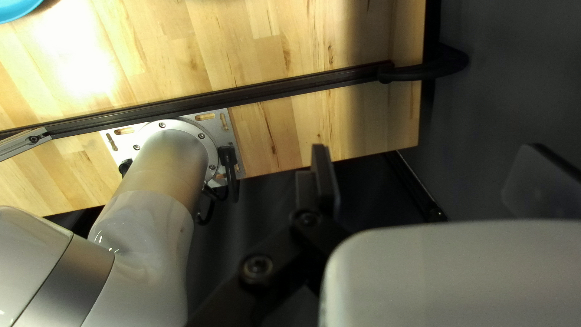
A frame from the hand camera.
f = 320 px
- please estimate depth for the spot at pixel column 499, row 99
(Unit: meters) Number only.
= 0.425
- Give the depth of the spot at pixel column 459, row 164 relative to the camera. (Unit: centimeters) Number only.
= 55.1
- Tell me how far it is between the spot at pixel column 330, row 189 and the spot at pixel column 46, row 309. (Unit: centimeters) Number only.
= 22.1
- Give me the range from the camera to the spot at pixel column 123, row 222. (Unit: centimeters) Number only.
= 31.6
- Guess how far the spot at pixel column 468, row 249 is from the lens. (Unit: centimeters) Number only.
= 7.2
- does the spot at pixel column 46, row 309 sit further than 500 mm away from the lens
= No.
